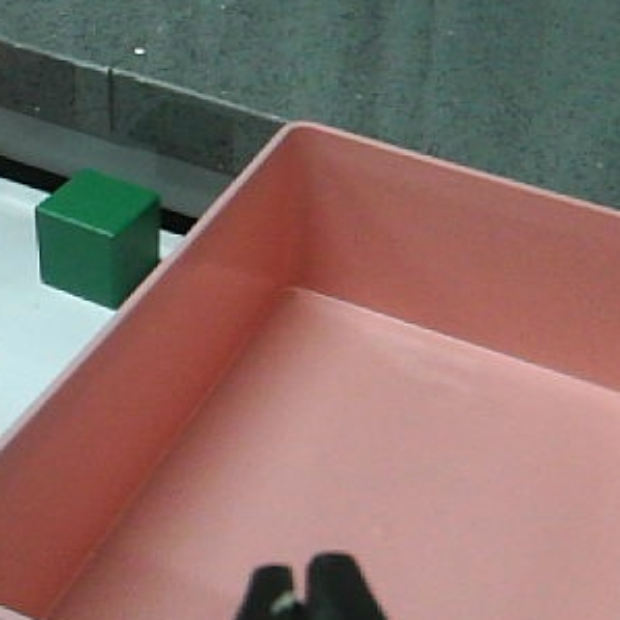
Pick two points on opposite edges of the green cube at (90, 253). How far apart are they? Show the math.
Real size: about 6.5 cm
Opposite edges: (76, 293), (116, 180)
Size in the image = sqrt((116 - 76)^2 + (293 - 180)^2) = 120 px
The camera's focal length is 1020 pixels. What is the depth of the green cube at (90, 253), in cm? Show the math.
Distance = focal length * real size / size in the image = 1020 * 6.5 / 120 = 55.2 cm
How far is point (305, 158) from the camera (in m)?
0.527
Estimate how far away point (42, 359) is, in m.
0.521
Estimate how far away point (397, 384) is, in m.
0.527
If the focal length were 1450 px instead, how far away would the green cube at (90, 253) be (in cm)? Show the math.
Distance = focal length * real size / size in the image = 1450 * 6.5 / 120 = 78.5 cm
